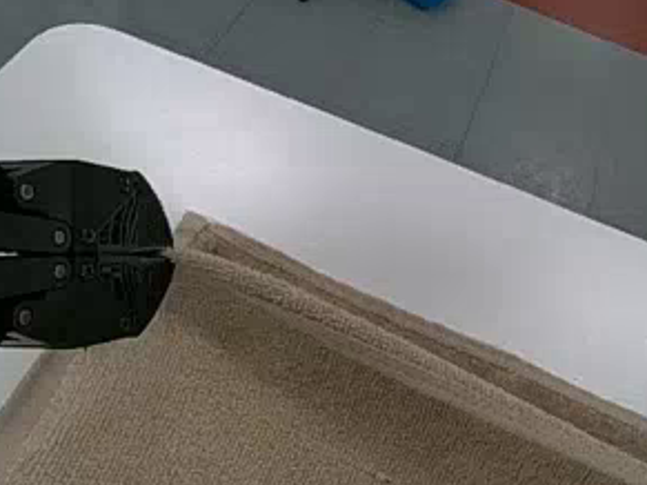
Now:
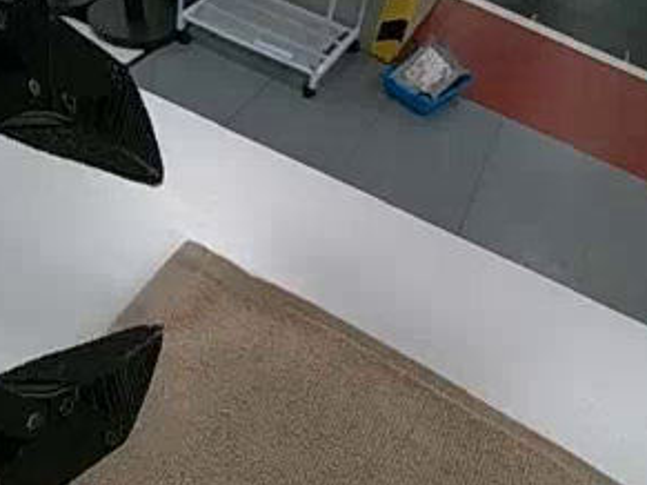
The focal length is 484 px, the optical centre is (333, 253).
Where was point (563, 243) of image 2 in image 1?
[575, 141]
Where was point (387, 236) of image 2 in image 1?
[377, 171]
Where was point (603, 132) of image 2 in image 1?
[623, 14]
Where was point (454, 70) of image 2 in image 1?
out of view
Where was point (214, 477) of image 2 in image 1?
[226, 411]
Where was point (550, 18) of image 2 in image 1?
out of view
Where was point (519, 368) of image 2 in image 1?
[507, 292]
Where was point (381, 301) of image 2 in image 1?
[372, 237]
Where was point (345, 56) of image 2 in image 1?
out of view
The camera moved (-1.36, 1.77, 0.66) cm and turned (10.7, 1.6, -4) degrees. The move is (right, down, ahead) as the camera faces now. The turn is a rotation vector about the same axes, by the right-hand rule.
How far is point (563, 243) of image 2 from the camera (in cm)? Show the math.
Match in image 1: (575, 141)
Lens distortion: small
With the camera's turn undone = (575, 141) rotated by (-10.7, -1.6, 4) degrees = (557, 250)
Disparity in y = 250 − 243 = 7 px, too small to triangulate
Depth ≈ 155.6 cm
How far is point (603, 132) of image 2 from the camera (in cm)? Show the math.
Match in image 1: (623, 14)
Lens distortion: small
With the camera's turn undone = (623, 14) rotated by (-10.7, -1.6, 4) degrees = (598, 139)
Disparity in y = 139 − 132 = 7 px, too small to triangulate
Depth ≈ 200.3 cm
